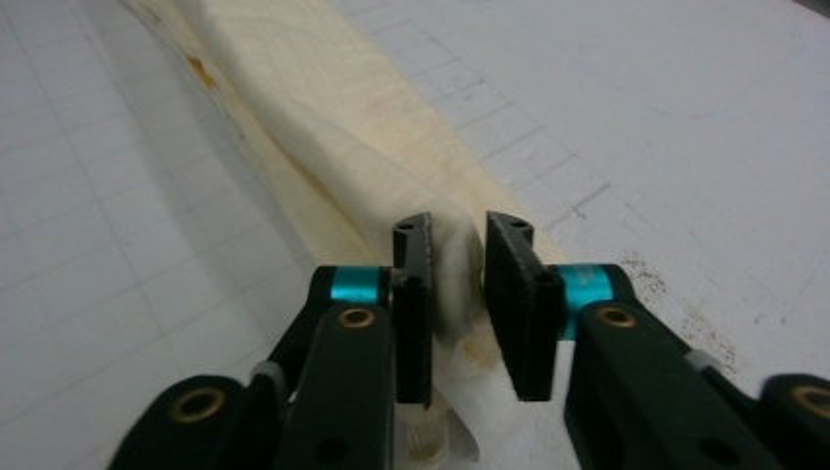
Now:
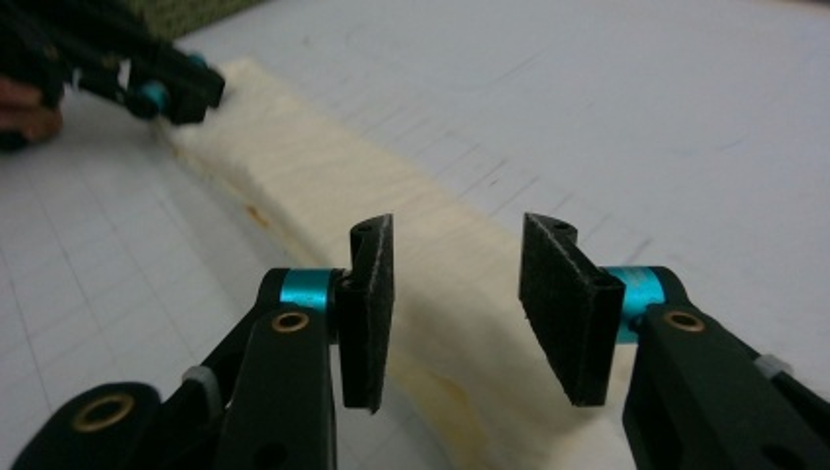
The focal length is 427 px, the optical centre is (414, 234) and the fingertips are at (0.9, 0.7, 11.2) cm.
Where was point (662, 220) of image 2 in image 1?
[626, 169]
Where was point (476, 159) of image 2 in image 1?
[455, 71]
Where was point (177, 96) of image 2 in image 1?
out of view
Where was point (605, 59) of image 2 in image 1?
[608, 6]
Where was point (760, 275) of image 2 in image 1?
[702, 237]
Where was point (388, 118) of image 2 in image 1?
[373, 7]
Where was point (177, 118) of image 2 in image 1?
out of view
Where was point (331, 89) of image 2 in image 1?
out of view
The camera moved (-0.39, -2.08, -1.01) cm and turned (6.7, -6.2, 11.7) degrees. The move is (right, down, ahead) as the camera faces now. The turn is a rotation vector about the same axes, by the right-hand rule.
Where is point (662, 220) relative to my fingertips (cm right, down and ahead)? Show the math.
In image 1: (626, 169)
Lens distortion: small
Corrected for the turn = (626, 169) rotated by (-6.7, 6.2, -11.7) degrees = (669, 169)
Parallax in y = 169 - 220 = -51 px
Pixels from centre = 169 - 234 = -65 px
Depth = (focal length * move down - pixels from centre * move ahead) / parallax = (427 * (-2.08) - (-65) * (-1.01)) / (-51) = (-888.16 - 65.65) / (-51) = -953.81 / (-51) = 18.7 cm
Right of the camera = (x - centre x) * depth / focal length = (662 - 414) * 18.7 / 427 = 10.9 cm
Down from the camera = (y - centre y) * depth / focal length = (220 - 234) * 18.7 / 427 = -0.6 cm
From the fingertips = (right, down, depth) - fingertips = (10.9, -0.6, 18.7) - (0.9, 0.7, 11.2) = (10.0, -1.3, 7.5) cm
Between the fingers? no
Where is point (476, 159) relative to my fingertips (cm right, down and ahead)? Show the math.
In image 1: (455, 71)
Lens distortion: small
Corrected for the turn = (455, 71) rotated by (-6.7, 6.2, -11.7) degrees = (471, 115)
Parallax in y = 115 - 159 = -44 px
Pixels from centre = 115 - 234 = -119 px
Depth = (focal length * move down - pixels from centre * move ahead) / parallax = (427 * (-2.08) - (-119) * (-1.01)) / (-44) = (-888.16 - 120.19) / (-44) = -1008.35 / (-44) = 22.9 cm
Right of the camera = (x - centre x) * depth / focal length = (476 - 414) * 22.9 / 427 = 3.3 cm
Down from the camera = (y - centre y) * depth / focal length = (159 - 234) * 22.9 / 427 = -4.0 cm
From the fingertips = (right, down, depth) - fingertips = (3.3, -4.0, 22.9) - (0.9, 0.7, 11.2) = (2.4, -4.7, 11.7) cm
Between the fingers? no
